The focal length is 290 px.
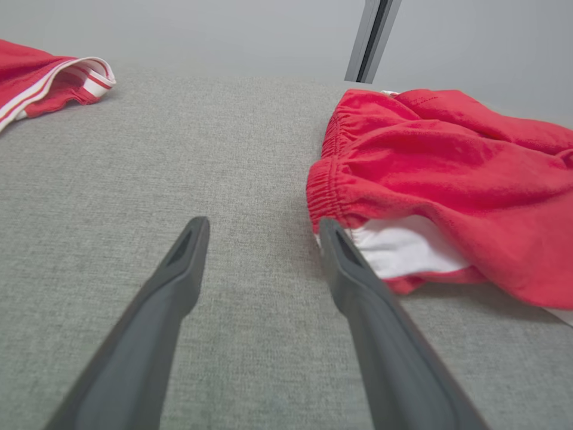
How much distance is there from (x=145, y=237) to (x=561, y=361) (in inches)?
8.76

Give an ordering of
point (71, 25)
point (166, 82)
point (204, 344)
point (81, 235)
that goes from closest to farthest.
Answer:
point (204, 344)
point (81, 235)
point (166, 82)
point (71, 25)

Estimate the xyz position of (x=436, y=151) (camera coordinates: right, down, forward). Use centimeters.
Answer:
(9.0, -3.8, 17.8)

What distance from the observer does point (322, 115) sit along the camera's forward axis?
0.283m

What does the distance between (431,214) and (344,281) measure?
0.250ft

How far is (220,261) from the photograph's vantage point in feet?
0.508

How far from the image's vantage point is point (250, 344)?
130 millimetres

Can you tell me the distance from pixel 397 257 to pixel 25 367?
16.4 centimetres

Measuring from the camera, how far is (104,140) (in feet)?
0.700

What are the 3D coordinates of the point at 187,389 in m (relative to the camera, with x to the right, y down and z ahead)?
(-0.040, 0.070, 0.117)

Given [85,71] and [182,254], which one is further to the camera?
[85,71]

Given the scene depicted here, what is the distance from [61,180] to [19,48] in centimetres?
19.6

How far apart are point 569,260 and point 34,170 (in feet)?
1.094

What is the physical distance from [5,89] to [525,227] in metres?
0.394

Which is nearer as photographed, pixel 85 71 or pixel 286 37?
pixel 85 71

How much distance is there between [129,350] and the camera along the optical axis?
0.199 ft

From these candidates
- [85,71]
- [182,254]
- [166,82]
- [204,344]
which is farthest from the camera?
[166,82]

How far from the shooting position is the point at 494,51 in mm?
656

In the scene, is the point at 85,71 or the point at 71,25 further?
the point at 71,25

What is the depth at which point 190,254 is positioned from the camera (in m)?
0.084

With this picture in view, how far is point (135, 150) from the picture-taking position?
0.208 metres

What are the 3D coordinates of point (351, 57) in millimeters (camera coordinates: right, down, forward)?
(147, -357, 654)

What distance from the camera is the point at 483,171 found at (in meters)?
0.185
